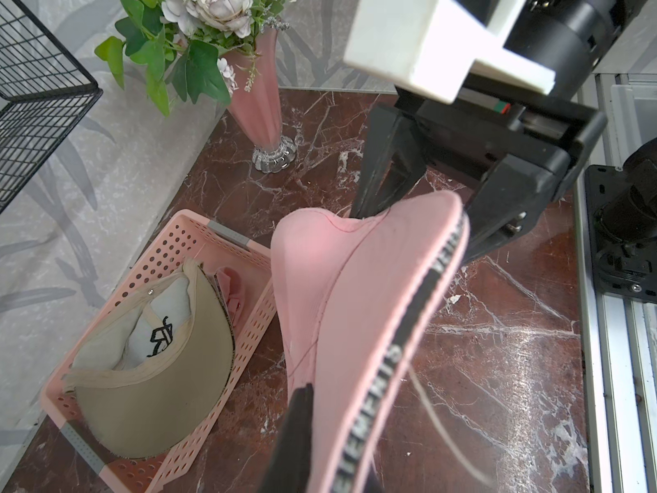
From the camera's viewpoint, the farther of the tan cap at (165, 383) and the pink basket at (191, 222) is the pink basket.
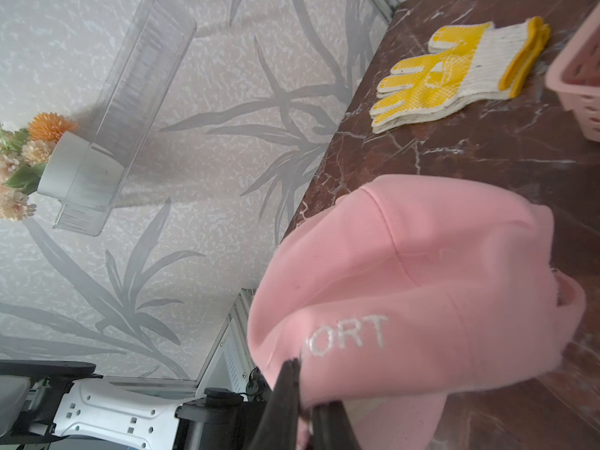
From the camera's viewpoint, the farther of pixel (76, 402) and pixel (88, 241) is pixel (88, 241).
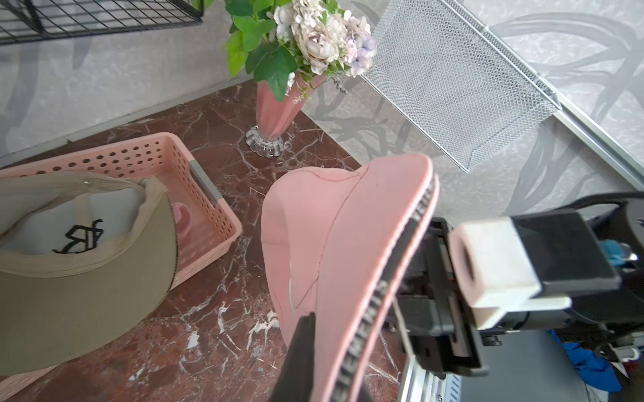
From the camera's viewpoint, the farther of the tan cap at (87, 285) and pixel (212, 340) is pixel (212, 340).
